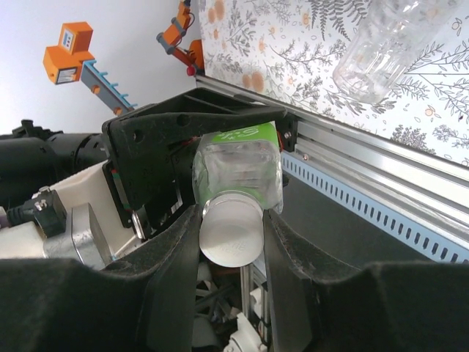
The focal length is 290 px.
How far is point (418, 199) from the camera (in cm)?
35.2
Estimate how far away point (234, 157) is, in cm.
17.0
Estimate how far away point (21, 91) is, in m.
0.608
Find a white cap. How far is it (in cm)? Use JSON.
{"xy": [231, 229], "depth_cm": 13.5}
